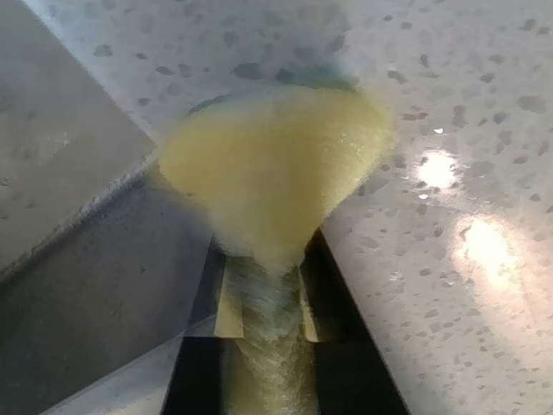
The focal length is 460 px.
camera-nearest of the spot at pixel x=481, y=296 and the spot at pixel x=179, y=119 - the spot at pixel x=179, y=119
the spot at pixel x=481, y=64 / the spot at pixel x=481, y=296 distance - 73mm
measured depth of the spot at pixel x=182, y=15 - 112mm
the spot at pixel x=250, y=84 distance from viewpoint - 117mm
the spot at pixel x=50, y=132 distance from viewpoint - 309mm
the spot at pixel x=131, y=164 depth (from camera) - 326mm
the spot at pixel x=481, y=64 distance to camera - 117mm
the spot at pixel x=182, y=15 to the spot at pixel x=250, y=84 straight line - 23mm
